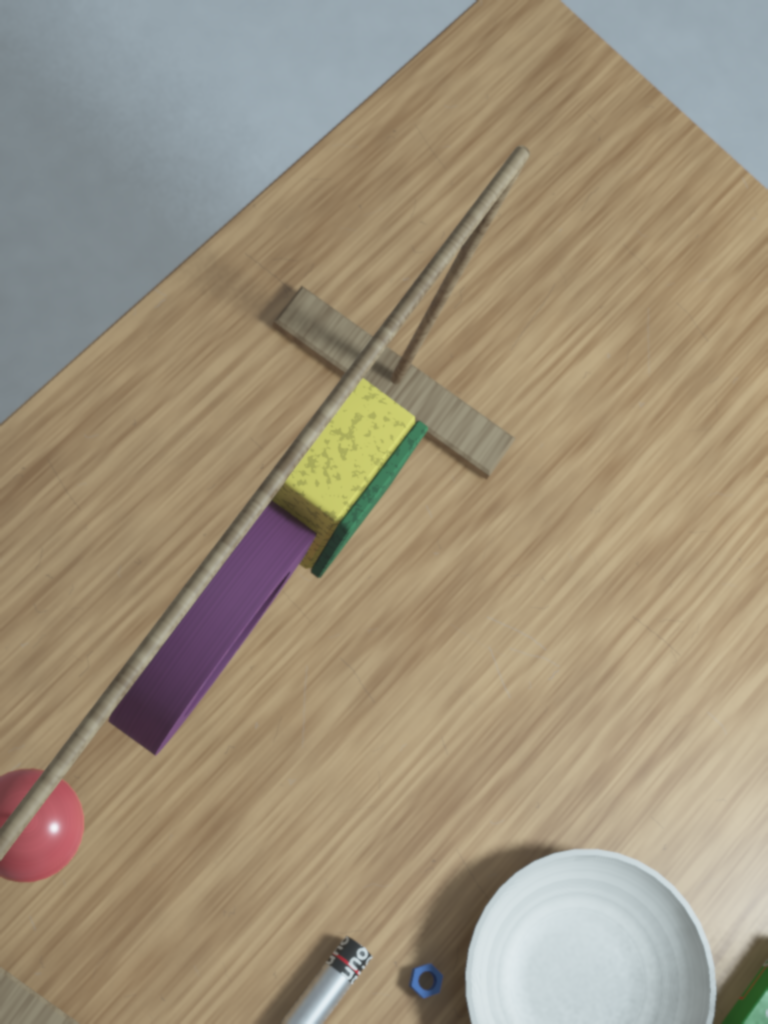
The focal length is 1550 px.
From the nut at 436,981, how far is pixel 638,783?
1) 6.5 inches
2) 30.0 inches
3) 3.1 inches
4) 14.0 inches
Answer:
1)
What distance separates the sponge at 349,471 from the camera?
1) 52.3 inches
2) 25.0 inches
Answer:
2)
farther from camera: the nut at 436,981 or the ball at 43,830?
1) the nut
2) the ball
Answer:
1)
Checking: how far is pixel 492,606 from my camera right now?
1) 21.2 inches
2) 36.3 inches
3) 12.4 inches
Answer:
2)
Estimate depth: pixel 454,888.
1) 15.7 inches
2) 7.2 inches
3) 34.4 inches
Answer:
3)
